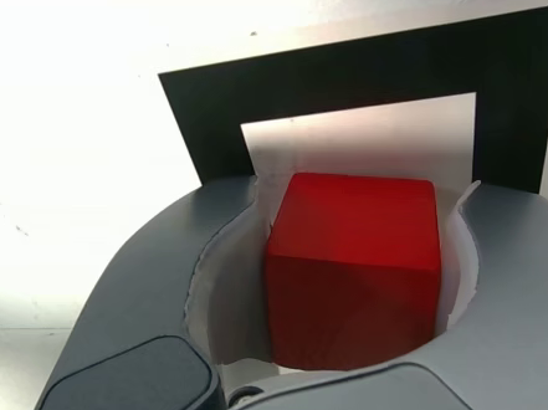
(1) I want the one farther from the camera, the red cube or the surface at [389, 133].
Solution: Looks like the surface at [389, 133].
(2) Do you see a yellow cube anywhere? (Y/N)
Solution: N
